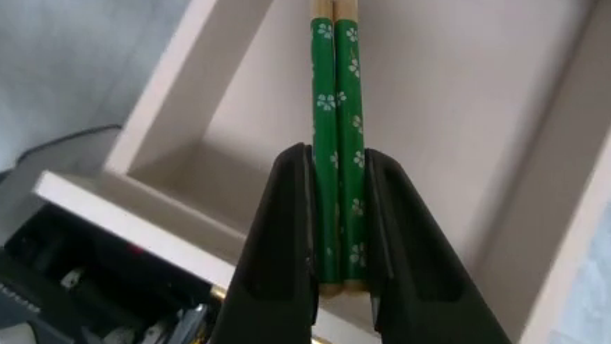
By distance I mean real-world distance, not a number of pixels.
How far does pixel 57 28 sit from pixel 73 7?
53 millimetres

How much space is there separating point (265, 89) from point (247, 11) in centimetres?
8.9

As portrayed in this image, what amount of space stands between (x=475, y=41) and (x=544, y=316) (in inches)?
11.84

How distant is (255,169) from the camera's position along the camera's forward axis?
49.2cm

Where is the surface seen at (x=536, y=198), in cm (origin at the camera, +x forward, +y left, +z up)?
(41.9, -21.3, -2.4)

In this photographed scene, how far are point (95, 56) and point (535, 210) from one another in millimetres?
847

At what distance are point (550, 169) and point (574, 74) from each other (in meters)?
0.106

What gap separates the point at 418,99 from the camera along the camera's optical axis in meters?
0.500

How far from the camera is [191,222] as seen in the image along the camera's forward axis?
333 millimetres

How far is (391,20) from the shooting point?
0.508 m

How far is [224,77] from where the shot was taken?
464 millimetres

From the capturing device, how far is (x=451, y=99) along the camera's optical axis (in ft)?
1.636

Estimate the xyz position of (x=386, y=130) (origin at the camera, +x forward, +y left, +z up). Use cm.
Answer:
(49.8, -8.8, 4.6)

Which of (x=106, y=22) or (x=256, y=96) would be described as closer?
(x=256, y=96)

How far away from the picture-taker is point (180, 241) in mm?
299

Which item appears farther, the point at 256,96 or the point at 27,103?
the point at 27,103

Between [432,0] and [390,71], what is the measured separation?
94mm

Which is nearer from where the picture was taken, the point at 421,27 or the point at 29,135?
the point at 421,27

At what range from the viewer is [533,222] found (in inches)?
15.94

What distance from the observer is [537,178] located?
432mm

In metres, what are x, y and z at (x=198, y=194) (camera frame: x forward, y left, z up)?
(0.486, 0.115, -0.024)
